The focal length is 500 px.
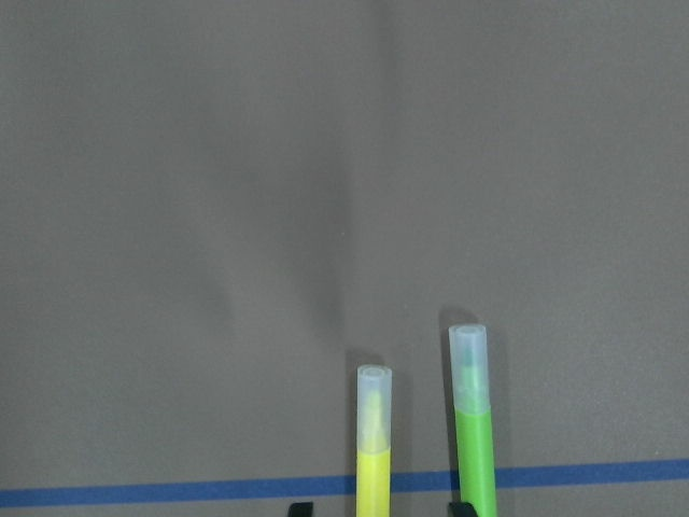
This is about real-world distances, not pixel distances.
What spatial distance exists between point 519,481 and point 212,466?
0.146 metres

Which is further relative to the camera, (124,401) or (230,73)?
(124,401)

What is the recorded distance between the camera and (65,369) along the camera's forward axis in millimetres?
240

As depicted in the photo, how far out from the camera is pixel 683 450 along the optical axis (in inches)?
8.79

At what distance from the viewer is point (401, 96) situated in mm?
207

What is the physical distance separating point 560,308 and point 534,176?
58mm

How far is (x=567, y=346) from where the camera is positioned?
0.719ft

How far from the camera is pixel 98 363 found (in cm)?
23.8

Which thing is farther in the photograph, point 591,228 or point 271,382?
point 271,382

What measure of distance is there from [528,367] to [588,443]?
0.046m

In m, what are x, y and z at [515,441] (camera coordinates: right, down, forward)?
(0.078, 0.083, 0.229)

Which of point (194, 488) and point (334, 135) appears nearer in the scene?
point (334, 135)

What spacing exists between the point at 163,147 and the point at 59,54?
59 mm

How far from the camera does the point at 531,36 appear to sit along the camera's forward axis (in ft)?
0.651

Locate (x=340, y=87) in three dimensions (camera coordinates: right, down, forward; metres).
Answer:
(-0.002, -0.072, 0.208)

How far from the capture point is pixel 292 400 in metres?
0.234

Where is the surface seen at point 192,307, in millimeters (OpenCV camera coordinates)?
(-70, 22, 230)

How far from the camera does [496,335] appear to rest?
22.1cm

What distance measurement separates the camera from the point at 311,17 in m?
0.204

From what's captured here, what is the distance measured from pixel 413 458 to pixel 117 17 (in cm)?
23.5
